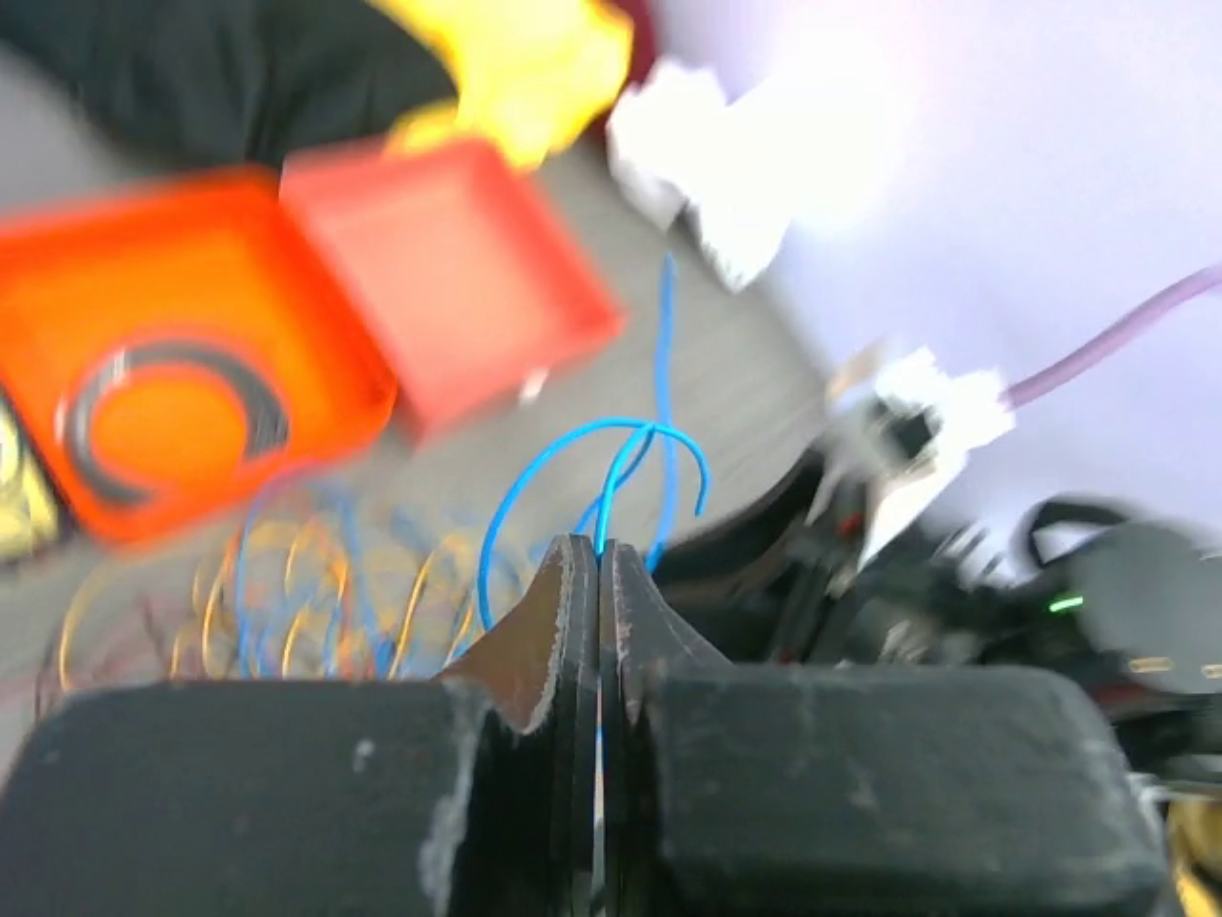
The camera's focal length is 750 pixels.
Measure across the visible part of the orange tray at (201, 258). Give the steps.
Physical size ≈ 19.7 cm
Opposite edges: (116, 199), (247, 494)
Size in the image = √((247 - 116)² + (494 - 199)²) = 323 px
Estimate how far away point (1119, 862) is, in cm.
2.9
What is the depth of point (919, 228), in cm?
69.6
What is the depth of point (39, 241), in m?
0.425
